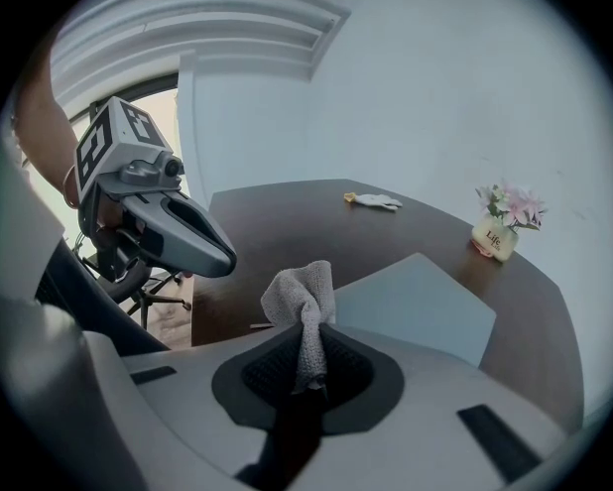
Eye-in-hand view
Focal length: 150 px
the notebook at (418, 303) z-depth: 5in
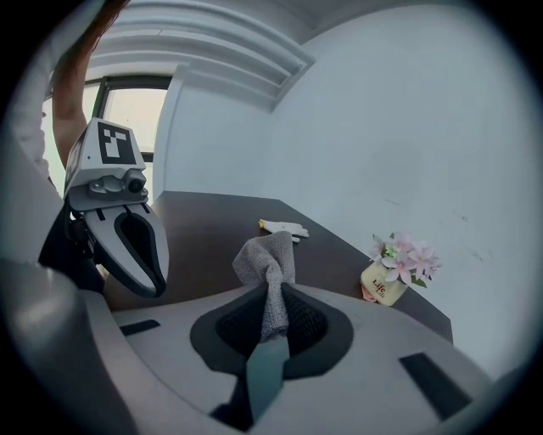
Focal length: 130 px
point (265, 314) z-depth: 3in
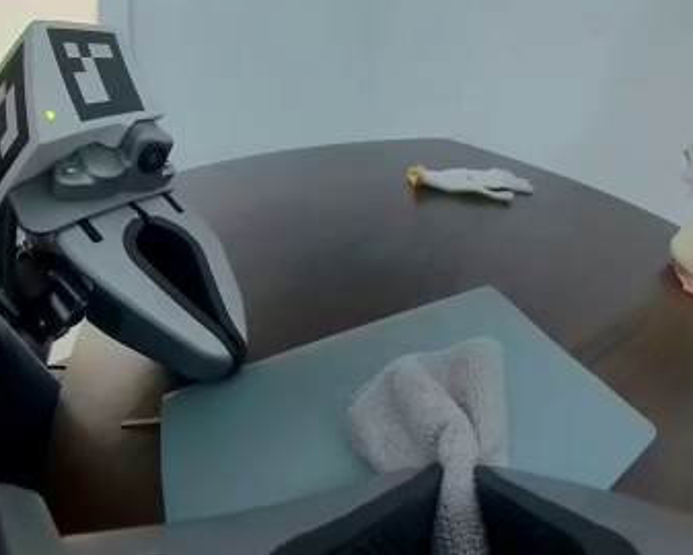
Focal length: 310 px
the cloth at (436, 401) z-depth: 5in
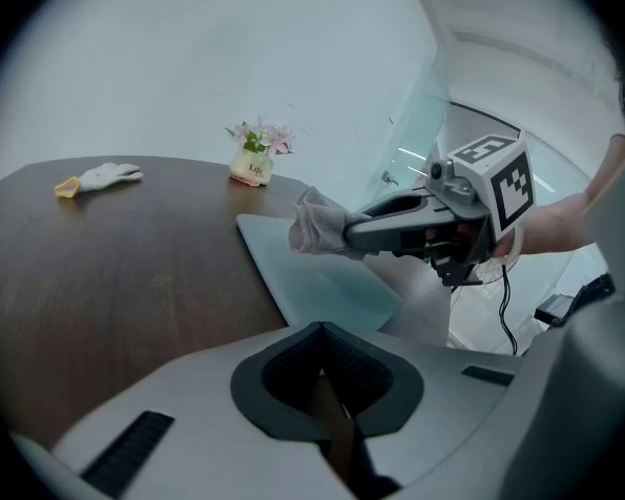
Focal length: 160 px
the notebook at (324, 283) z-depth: 7in
